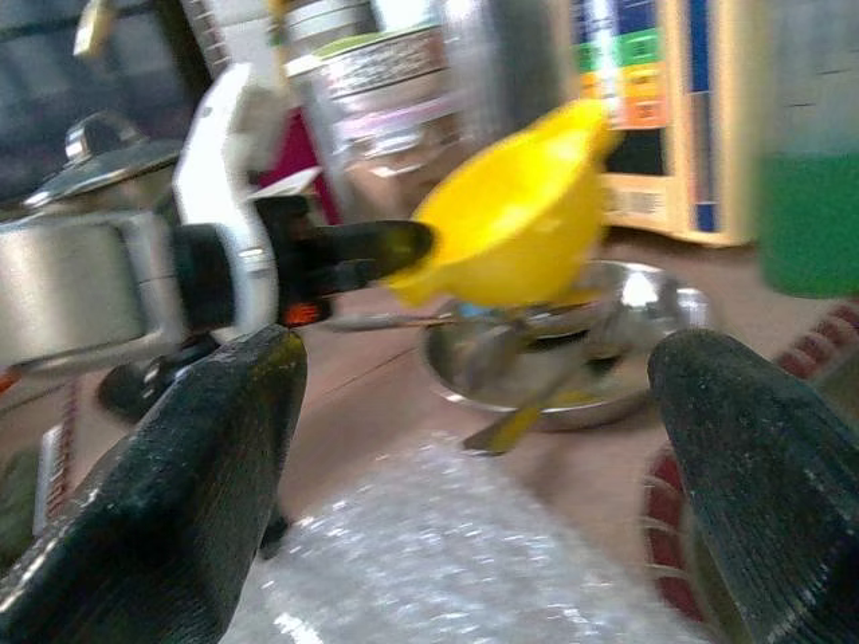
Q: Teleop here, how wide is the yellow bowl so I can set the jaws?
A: 4.2 in or so.
